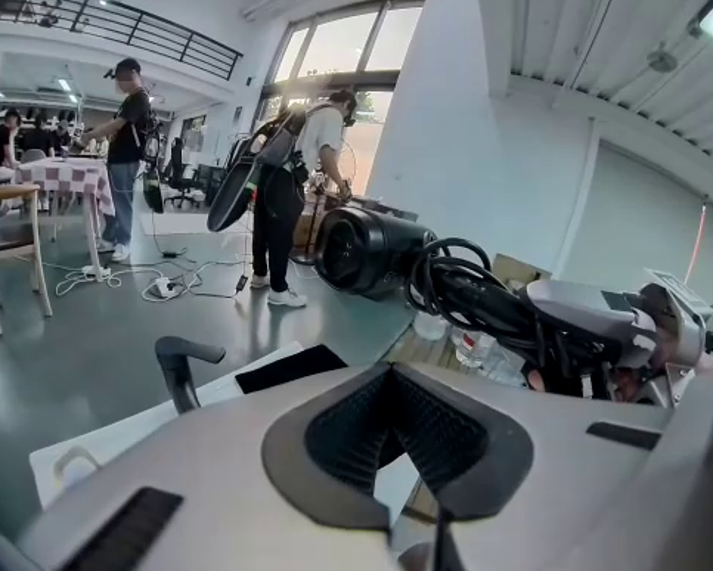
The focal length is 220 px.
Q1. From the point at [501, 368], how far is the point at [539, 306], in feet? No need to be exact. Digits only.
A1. 7

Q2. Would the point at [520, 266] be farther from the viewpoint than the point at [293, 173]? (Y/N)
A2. Y

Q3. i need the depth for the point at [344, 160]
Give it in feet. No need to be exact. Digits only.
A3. 10

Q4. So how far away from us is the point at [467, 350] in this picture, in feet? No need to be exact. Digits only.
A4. 6

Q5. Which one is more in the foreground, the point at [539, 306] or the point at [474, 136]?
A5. point at [539, 306]

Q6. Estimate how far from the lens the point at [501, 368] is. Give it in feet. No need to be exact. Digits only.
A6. 6

